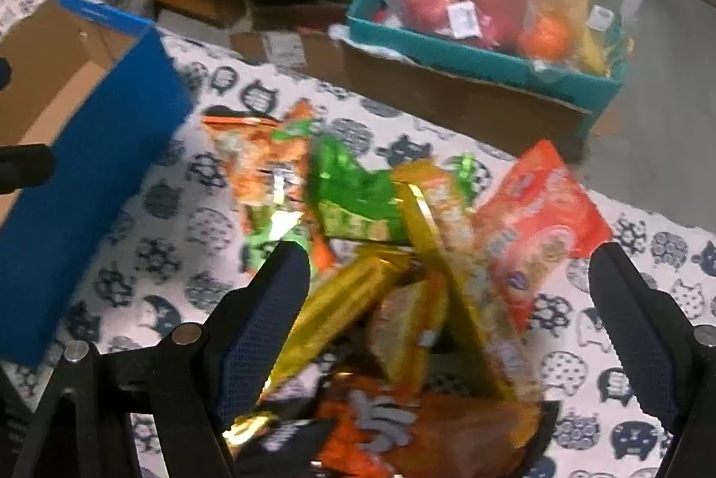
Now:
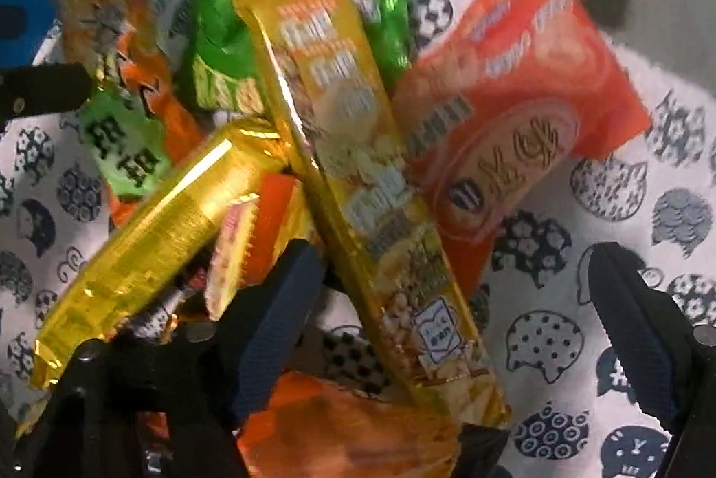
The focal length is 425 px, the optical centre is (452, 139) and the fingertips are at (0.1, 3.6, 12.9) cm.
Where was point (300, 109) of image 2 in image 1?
[440, 237]
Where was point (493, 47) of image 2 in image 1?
[526, 200]
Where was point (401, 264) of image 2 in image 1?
[491, 316]
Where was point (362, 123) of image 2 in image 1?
[468, 243]
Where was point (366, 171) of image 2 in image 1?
[472, 268]
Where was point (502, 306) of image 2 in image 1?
[535, 350]
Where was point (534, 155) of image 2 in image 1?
[552, 256]
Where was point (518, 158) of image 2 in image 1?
[544, 259]
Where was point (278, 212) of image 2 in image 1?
[432, 293]
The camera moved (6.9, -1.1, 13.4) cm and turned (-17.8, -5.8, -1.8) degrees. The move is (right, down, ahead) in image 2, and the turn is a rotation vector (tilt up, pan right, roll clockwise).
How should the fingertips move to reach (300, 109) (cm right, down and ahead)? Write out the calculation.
In image 1: (440, 237)
Lens distortion: small
With the camera's turn undone = (440, 237) rotated by (17.8, 5.8, 1.8) degrees = (482, 103)
Shift in x = 482 - 300 = 182 px
Pixels from centre = 482 - 452 = 30 px
Depth = (focal length * move right - pixels from centre * move ahead) / shift = (425 * 6.9 - 30 * 13.4) / 182 = (2932.5 - 402) / 182 = 2530.5 / 182 = 13.9 cm
Right of the camera ≈ -5.2 cm
Down from the camera ≈ -1.0 cm
Offset = (right, down, depth) - fingertips = (-5.2, -1.0, 13.9) - (0.1, 3.6, 12.9) = (-5.3, -4.6, 1.0) cm
Between the fingers? no
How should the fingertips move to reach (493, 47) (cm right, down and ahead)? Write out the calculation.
In image 1: (526, 200)
Lens distortion: small
With the camera's turn undone = (526, 200) rotated by (17.8, 5.8, 1.8) degrees = (572, 70)
Shift in x = 572 - 493 = 79 px
Pixels from centre = 572 - 452 = 120 px
Depth = (focal length * move right - pixels from centre * move ahead) / shift = (425 * 6.9 - 120 * 13.4) / 79 = (2932.5 - 1608) / 79 = 1324.5 / 79 = 16.8 cm
Right of the camera = (x - centre x) * depth / focal length = (493 - 452) * 16.8 / 425 = 1.6 cm
Down from the camera = (y - centre y) * depth / focal length = (47 - 139) * 16.8 / 425 = -3.6 cm
Offset = (right, down, depth) - fingertips = (1.6, -3.6, 16.8) - (0.1, 3.6, 12.9) = (1.5, -7.2, 3.9) cm
Between the fingers? no
